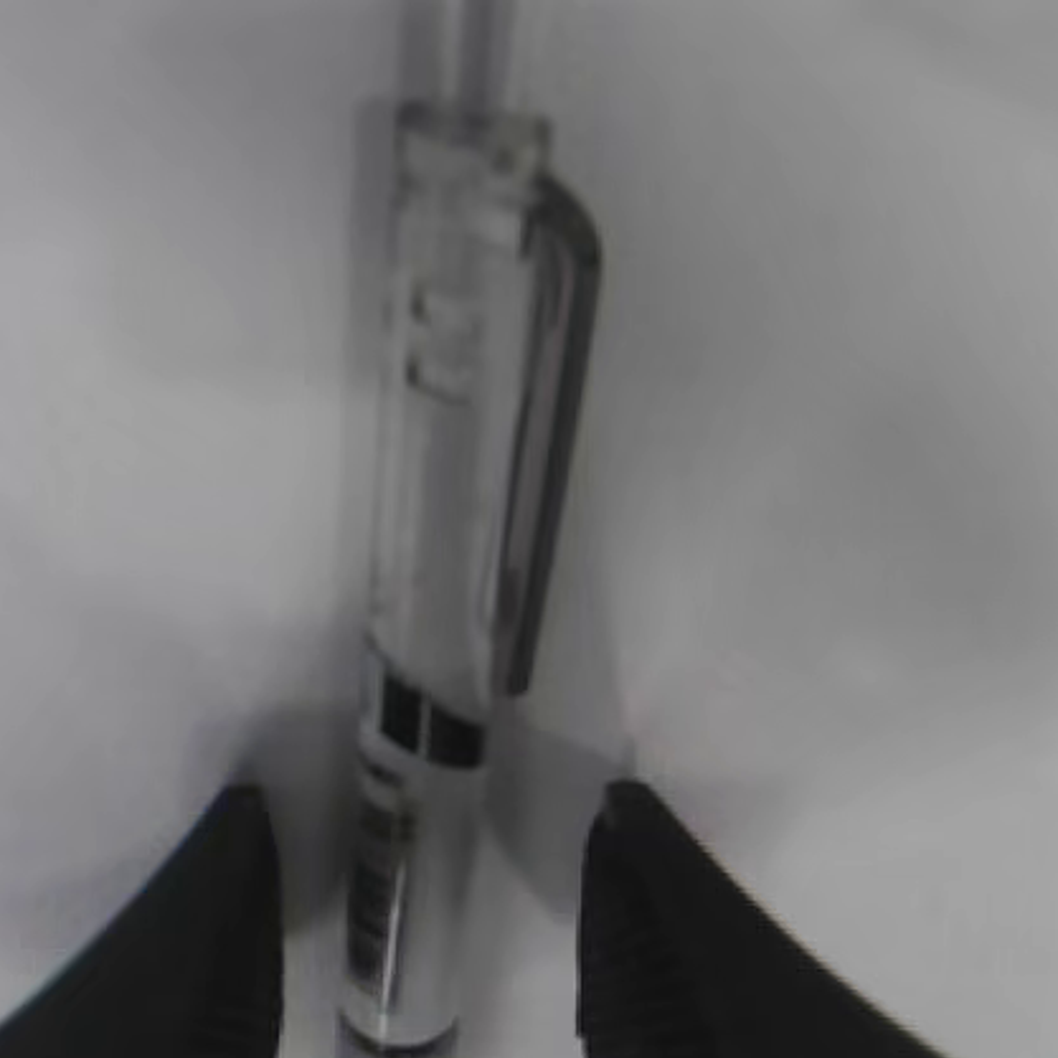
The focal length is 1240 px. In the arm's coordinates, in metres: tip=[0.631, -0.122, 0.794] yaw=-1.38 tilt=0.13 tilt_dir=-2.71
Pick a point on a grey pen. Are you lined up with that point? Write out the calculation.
Grey pen: pixel (496, 247)
Where the gripper would land: (424, 821)
Gap right in the image ≈ 0.004 m
Gap up in the image ≈ 0.058 m
Image right, in the arm's axes = (cos(yaw), sin(yaw)) = (cos(-1.38), sin(-1.38)) = (0.190, -0.982)
Image up, in the arm's axes = (-sin(yaw), cos(yaw)) = (0.982, 0.190)
Move = gap right × image right + gap up × image up = 0.004 × (0.190, -0.982) + 0.058 × (0.982, 0.190) = (0.058, 0.007) m
New position = tip + move = (0.631, -0.122) + (0.058, 0.007) = (0.689, -0.115) m
Distance to move = √(0.058² + 0.007²) = 0.058 m
Lined up (within 0.02 m)? 0.058 ≥ 0.02, so no
